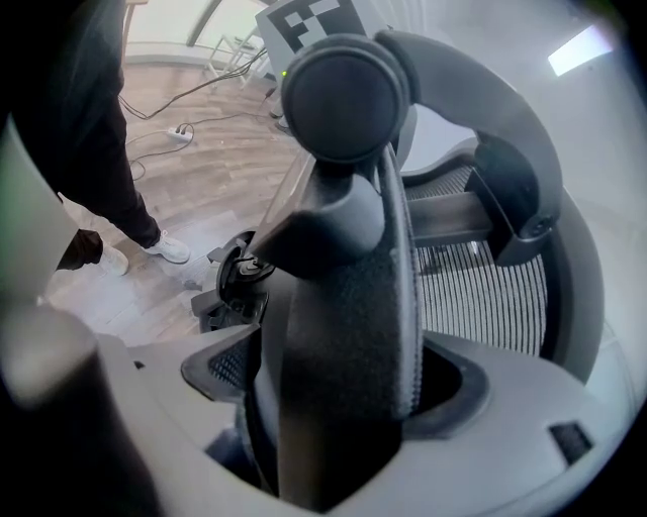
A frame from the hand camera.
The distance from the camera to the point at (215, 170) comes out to 84.6 centimeters.
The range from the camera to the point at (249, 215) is 101.1 centimeters.
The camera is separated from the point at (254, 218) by 104.0 centimeters.
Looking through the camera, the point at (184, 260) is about 67.2 centimeters away.
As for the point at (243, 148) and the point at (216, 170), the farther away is the point at (243, 148).
